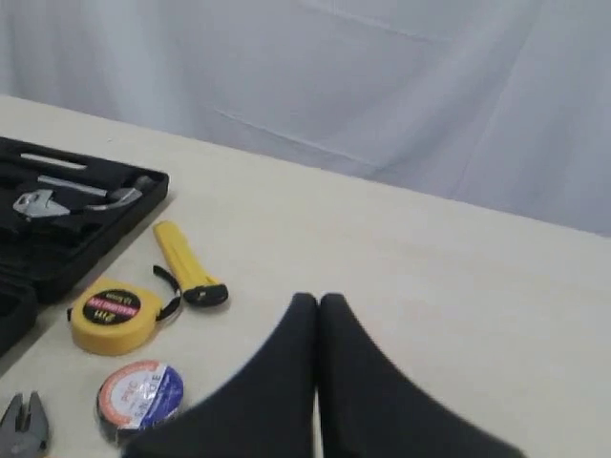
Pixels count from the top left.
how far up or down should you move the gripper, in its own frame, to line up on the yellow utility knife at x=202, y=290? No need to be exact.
down 0.13 m
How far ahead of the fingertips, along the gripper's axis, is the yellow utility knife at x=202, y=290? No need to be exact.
0.26 m
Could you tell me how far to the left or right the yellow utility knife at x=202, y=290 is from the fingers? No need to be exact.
left 0.09 m
